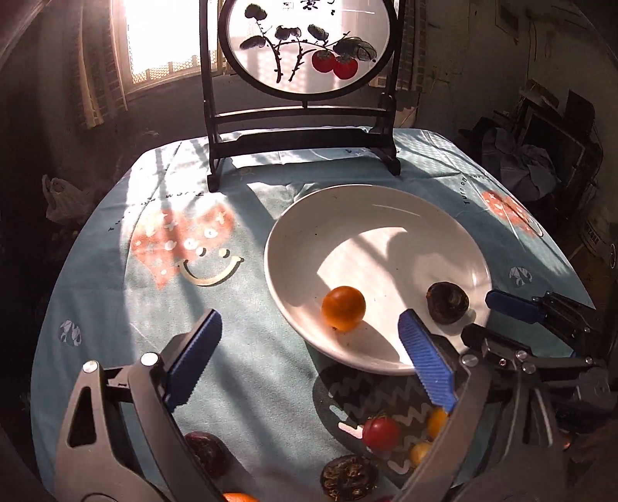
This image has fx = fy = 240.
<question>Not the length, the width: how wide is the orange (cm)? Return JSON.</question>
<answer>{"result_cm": 3.9}</answer>
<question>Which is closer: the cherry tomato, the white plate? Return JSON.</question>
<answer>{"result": "cherry tomato"}</answer>
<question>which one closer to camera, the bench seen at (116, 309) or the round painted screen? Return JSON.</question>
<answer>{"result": "bench"}</answer>
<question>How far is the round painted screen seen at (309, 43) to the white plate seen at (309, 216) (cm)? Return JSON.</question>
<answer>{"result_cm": 30.4}</answer>
